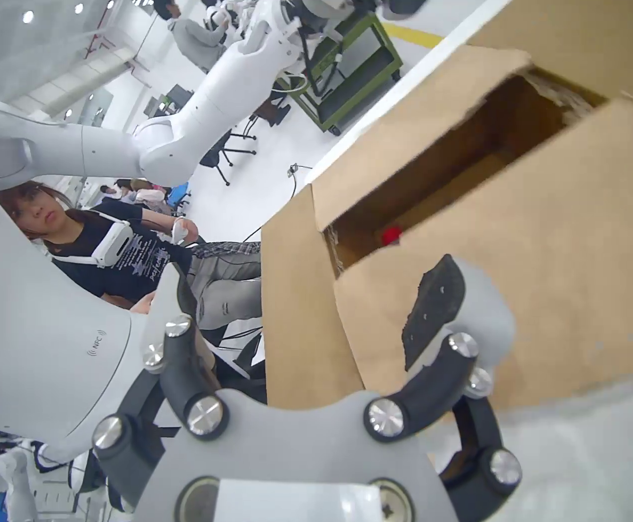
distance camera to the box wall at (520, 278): 14 centimetres.
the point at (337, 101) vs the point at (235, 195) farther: The point at (235, 195).
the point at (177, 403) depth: 6 centimetres.
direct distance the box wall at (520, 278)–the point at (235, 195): 302 centimetres.
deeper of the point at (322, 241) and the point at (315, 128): The point at (315, 128).
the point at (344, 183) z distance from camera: 29 centimetres.
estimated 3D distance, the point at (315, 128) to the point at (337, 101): 51 centimetres.
